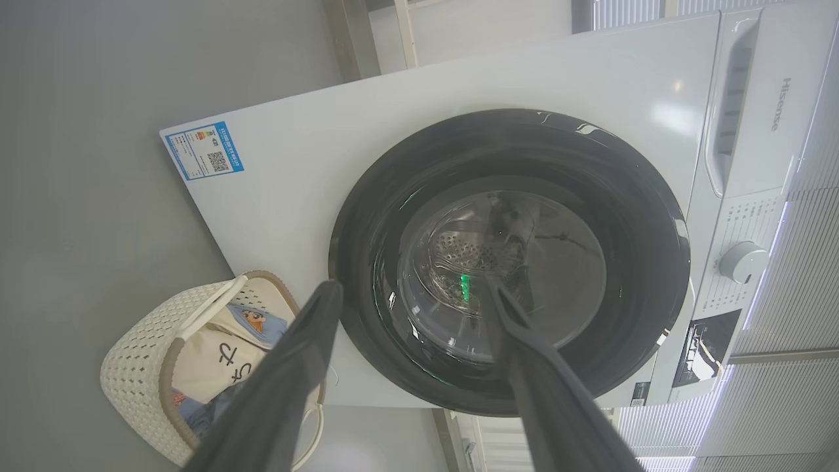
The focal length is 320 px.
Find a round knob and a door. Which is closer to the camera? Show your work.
Round knob: at (741, 262), depth ≈ 42.3 cm
Door: at (511, 144), depth ≈ 35.8 cm
Depths: 35.8 < 42.3
Answer: door
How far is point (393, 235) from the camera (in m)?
0.430
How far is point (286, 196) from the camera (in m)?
0.449
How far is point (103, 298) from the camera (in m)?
0.383
